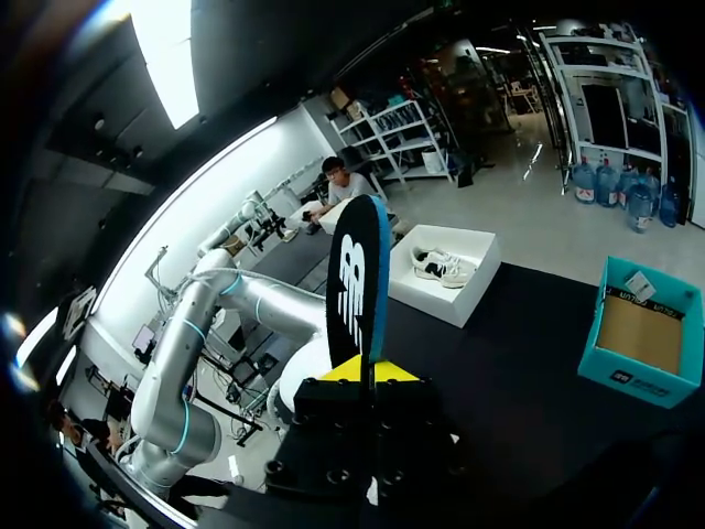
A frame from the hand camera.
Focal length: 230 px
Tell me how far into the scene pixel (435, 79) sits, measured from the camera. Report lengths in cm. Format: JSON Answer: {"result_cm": 241.4}
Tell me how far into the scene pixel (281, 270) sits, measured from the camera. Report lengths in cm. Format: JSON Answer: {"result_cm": 179.7}
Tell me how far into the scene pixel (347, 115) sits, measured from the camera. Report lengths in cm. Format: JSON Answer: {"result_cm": 423.3}
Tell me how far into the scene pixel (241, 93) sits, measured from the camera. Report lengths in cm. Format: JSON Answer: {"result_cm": 292.5}
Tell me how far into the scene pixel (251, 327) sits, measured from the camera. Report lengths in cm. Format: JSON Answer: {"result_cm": 137.5}
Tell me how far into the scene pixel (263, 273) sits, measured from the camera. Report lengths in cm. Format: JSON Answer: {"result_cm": 199.8}
